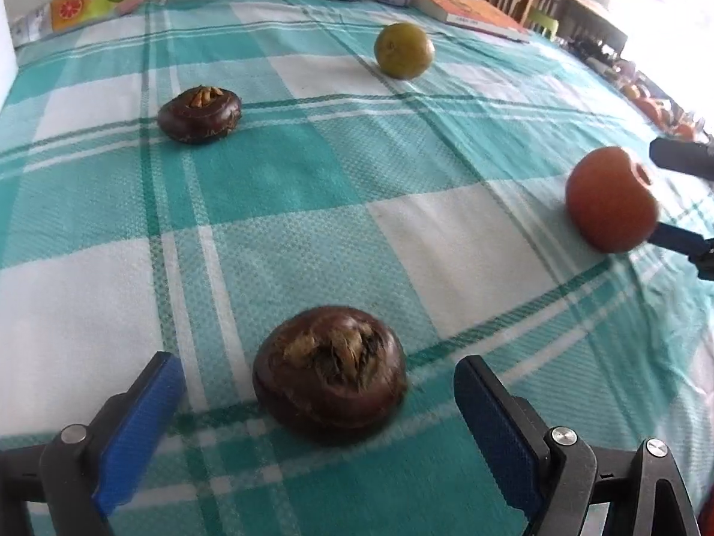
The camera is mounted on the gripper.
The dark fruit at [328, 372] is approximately 1.7 inches in width.
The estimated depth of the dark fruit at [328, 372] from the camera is 3.8 inches.
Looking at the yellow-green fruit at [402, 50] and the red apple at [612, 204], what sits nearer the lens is the red apple.
